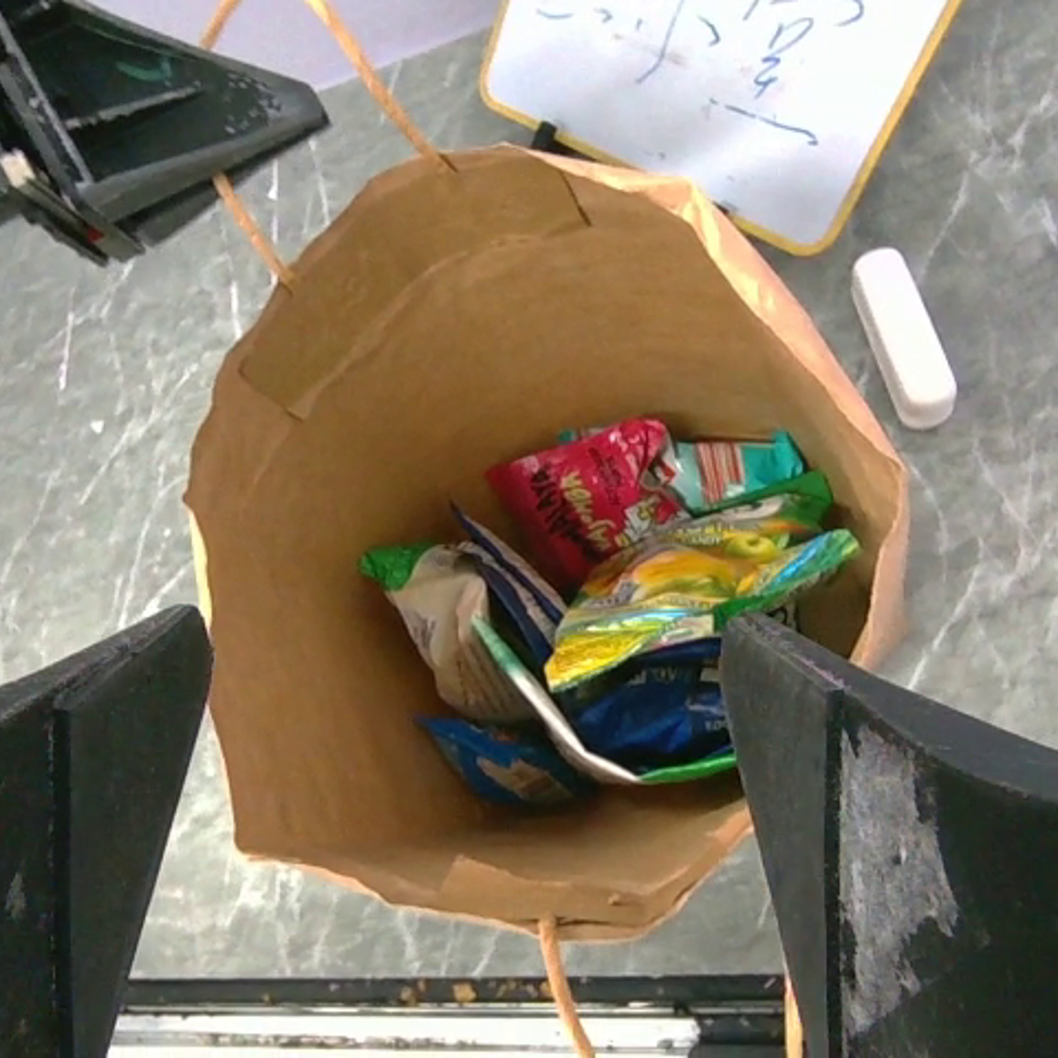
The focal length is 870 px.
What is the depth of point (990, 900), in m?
0.073
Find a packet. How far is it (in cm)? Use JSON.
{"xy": [508, 765], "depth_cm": 42.6}
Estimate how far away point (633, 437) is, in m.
0.459
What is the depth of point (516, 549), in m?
0.485
